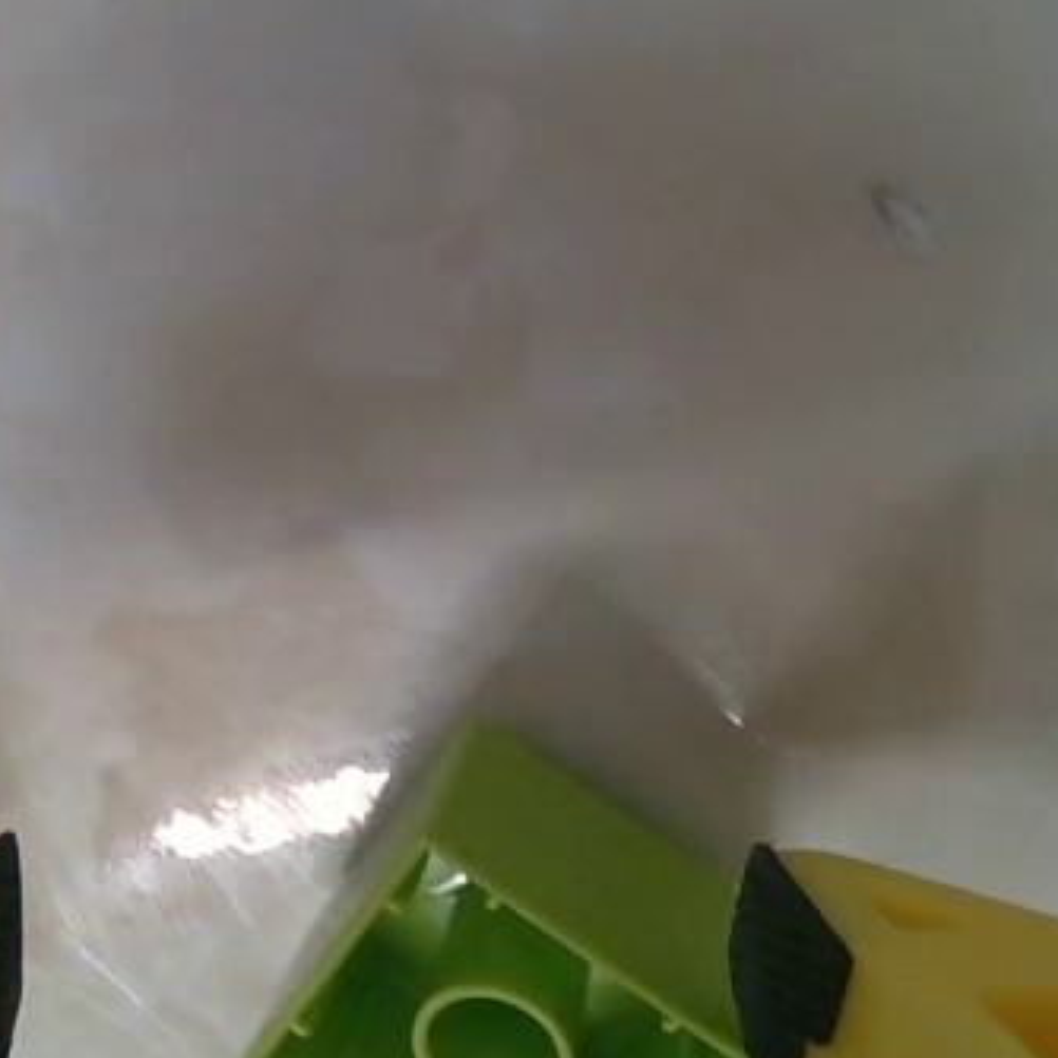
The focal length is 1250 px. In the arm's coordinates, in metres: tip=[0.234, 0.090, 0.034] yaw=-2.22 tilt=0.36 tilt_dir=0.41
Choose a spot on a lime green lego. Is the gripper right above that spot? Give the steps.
Lime green lego: pixel (508, 1012)
Where the gripper would land: (420, 815)
Error right in the image ≈ 0.008 m
Error up in the image ≈ -0.019 m
Image right, in the arm's axes = (cos(yaw), sin(yaw)) = (cos(-2.22), sin(-2.22)) = (-0.605, -0.797)
Image up, in the arm's axes = (-sin(yaw), cos(yaw)) = (0.797, -0.605)
Move = error right × image right + error up × image up = 0.008 × (-0.605, -0.797) + (-0.019) × (0.797, -0.605) = (-0.020, 0.005) m
Goal = tip + move = (0.234, 0.090) + (-0.020, 0.005) = (0.214, 0.095) m
Distance to move = √((-0.020)² + 0.005²) = 0.021 m
Lined up (within 0.02 m)? 0.021 ≥ 0.02, so no
